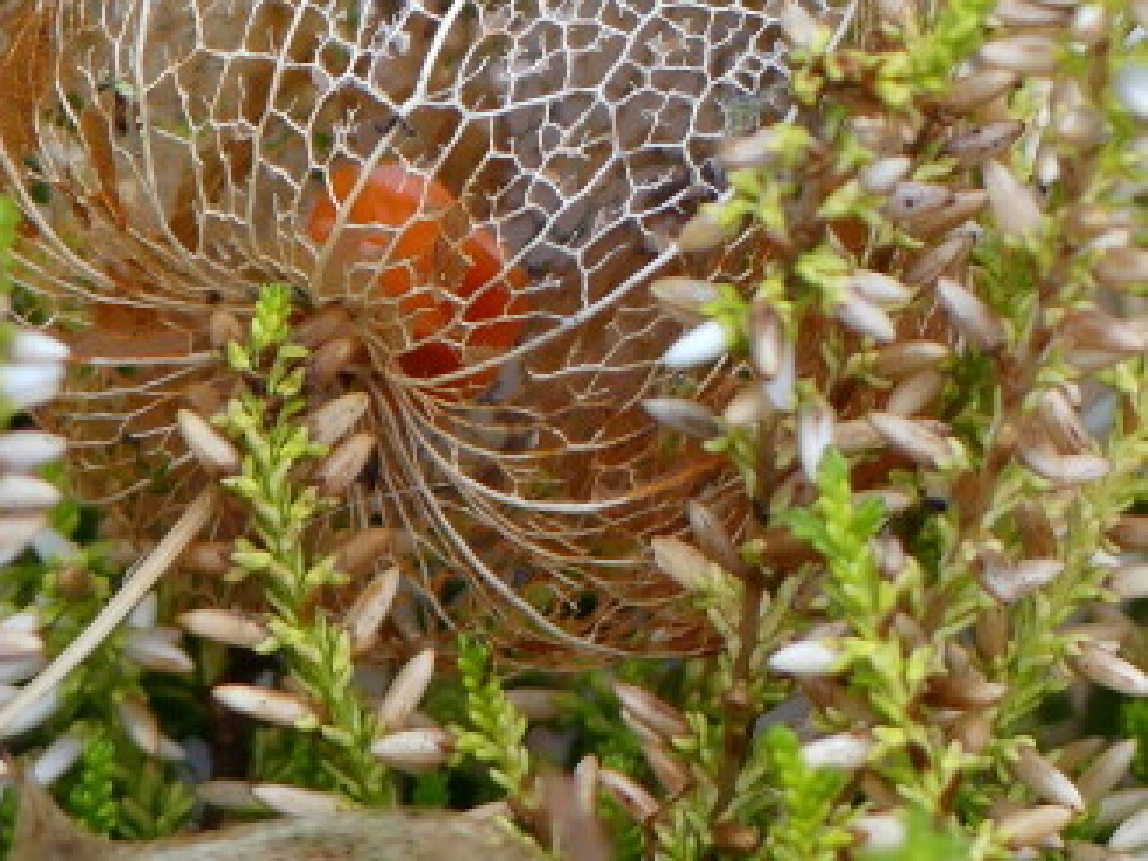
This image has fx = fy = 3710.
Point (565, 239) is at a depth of 15.6 cm.
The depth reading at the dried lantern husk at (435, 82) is 15.7 cm.
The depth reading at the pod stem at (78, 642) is 15.5 cm.
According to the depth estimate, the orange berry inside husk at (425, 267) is 15.7 cm from the camera.
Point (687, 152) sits 15.6 cm from the camera.
